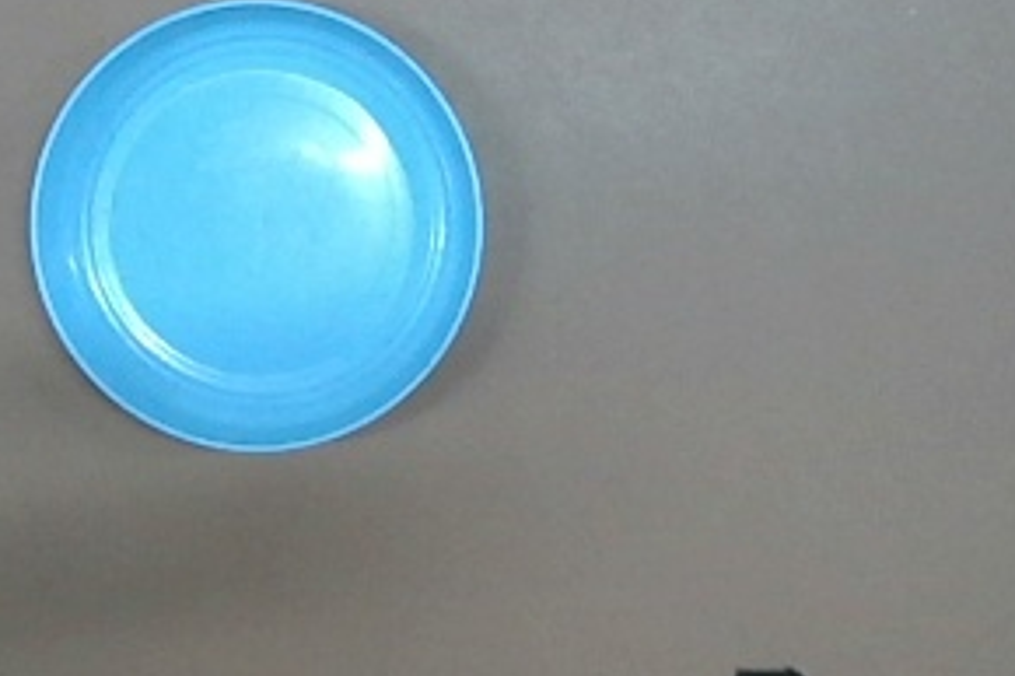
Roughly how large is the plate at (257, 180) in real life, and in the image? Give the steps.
Physical size ≈ 19.8 cm
Opposite edges: (257, 1), (257, 450)
Size in the image = 450 - 1 = 449 px
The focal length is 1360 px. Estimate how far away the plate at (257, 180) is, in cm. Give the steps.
Depth = focal length · physical size / size in the image = 1360 · 19.8 / 449 = 60.0 cm
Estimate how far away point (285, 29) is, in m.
0.60
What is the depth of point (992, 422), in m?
0.62
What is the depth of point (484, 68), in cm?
61.3
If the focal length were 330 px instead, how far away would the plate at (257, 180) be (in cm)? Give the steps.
Depth = focal length · physical size / size in the image = 330 · 19.8 / 449 = 14.6 cm
